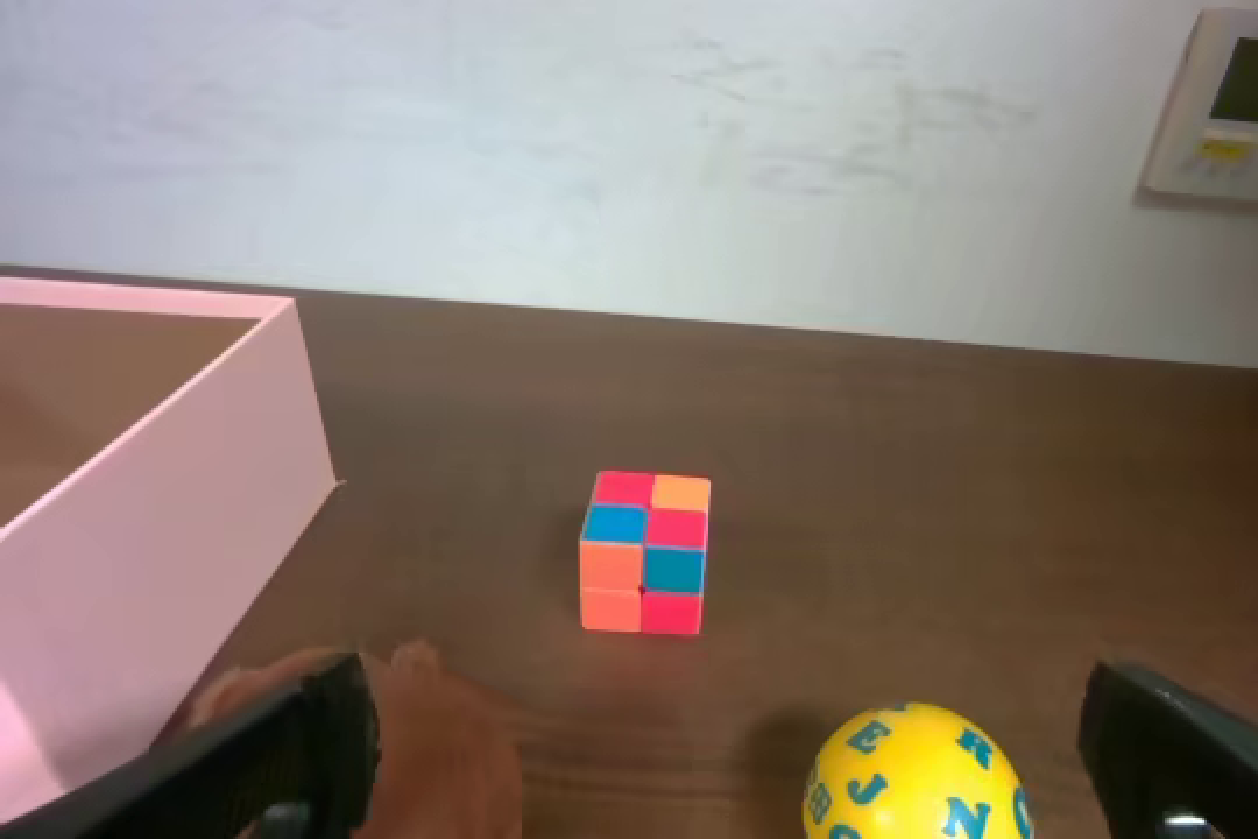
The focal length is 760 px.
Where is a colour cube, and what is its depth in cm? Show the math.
Position in the image: (644, 537)
Edges: (639, 630), (647, 474)
Span in pixels = sqrt((647 - 639)**2 + (630 - 474)**2) = 156 px
Real span ~ 6.7 cm
Depth = focal length * real span / span in pixels = 760 * 6.7 / 156 = 32.6 cm
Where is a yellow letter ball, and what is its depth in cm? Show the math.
Position in the image: (914, 772)
Edges: (811, 771), (1012, 771)
Span in pixels = 1012 - 811 = 201 px
Real span ~ 5.7 cm
Depth = focal length * real span / span in pixels = 760 * 5.7 / 201 = 21.6 cm
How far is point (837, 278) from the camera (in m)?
0.612
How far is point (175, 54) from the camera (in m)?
0.523
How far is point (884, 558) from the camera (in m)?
0.387
